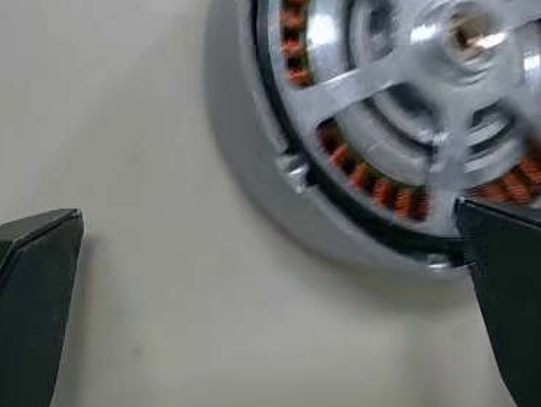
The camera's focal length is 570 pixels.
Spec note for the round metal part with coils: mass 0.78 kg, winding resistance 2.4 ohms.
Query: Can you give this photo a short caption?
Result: Round motor beside a robot gripper's fingers
Query: Camera-to-point at column 71, row 77 range?
Result: 106 mm
Query: What's the distance to the point at column 486, row 142 from the camera position?
Result: 117 mm
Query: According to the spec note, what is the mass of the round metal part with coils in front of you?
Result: Its mass is given as 0.78 kg.
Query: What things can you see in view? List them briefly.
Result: A motor with copper windings, two dark gripper fingers, a pale surface
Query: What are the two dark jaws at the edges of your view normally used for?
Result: Gripping and holding objects
